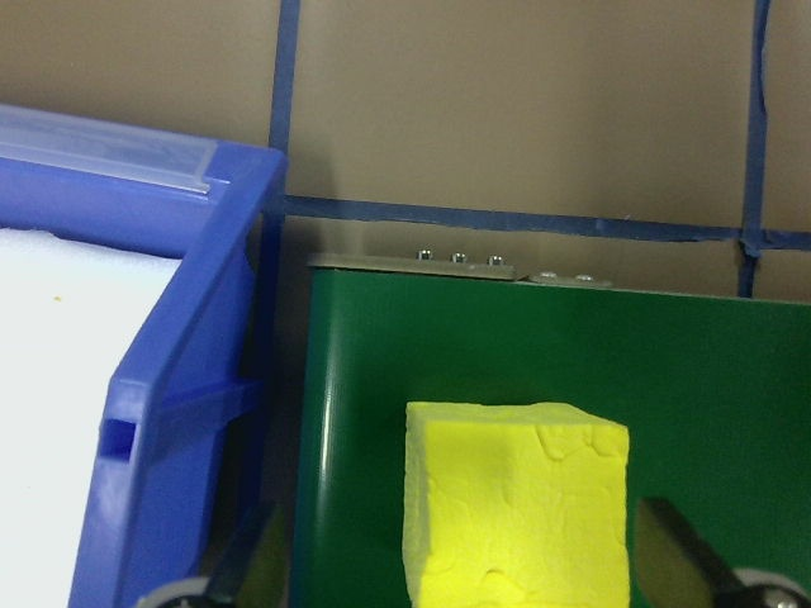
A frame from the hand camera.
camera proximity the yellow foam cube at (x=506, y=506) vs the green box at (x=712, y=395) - The yellow foam cube
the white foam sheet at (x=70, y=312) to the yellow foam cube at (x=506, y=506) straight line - 209 millimetres
